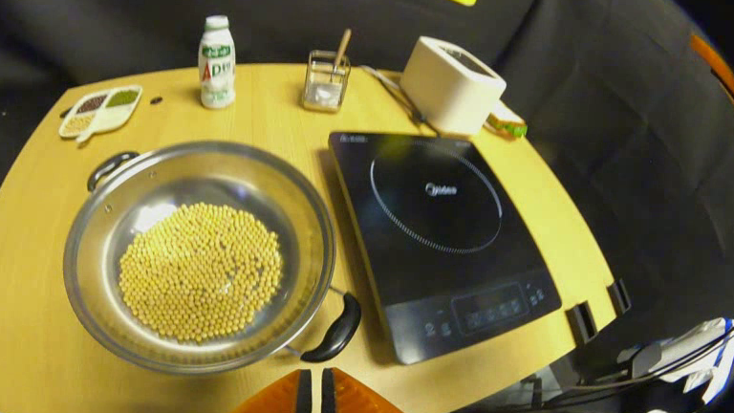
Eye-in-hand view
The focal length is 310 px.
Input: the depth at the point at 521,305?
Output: Its depth is about 0.314 m.
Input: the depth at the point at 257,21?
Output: Its depth is about 0.593 m.
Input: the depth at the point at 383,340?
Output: Its depth is about 0.294 m.
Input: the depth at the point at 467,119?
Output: Its depth is about 0.561 m.
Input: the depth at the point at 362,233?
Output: Its depth is about 0.324 m.
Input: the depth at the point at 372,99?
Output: Its depth is about 0.626 m.
